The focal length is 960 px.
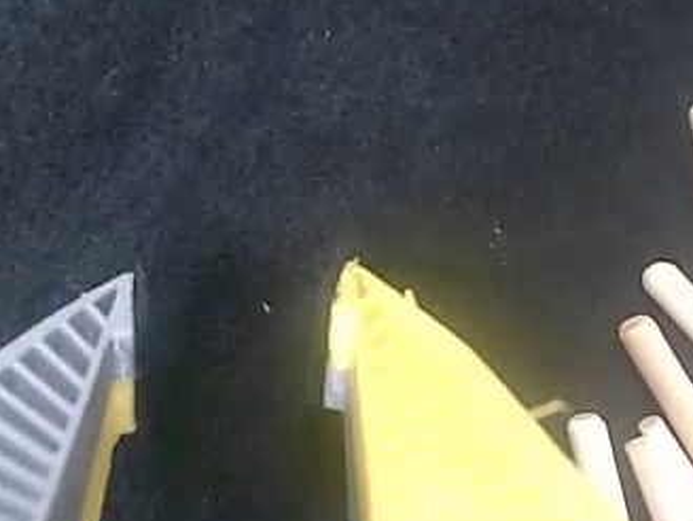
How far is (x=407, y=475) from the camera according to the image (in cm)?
9.6

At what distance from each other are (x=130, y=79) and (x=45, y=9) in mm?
16

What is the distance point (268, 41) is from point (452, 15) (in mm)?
28

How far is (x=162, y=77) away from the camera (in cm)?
13.5

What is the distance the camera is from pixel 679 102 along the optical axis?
0.151m

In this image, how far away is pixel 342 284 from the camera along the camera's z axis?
0.137 meters

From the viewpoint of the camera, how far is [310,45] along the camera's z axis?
13.9cm

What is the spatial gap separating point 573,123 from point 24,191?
8.2 cm

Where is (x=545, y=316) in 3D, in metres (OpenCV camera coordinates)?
(0.029, 0.008, 0.149)

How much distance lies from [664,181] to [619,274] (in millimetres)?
16

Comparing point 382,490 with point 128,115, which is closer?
point 382,490

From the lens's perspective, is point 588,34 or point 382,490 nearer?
point 382,490

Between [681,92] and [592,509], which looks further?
[681,92]

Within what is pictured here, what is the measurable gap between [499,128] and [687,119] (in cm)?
2.9

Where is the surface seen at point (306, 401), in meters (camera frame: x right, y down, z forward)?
(-0.006, 0.020, 0.143)

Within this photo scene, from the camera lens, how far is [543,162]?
0.484 ft

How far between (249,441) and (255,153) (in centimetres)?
4.2

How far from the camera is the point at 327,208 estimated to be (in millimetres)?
141

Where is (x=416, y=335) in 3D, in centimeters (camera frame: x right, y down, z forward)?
(0.8, 0.9, 11.8)

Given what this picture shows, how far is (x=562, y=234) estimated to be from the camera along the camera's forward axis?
149 millimetres

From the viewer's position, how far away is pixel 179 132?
13.6 centimetres
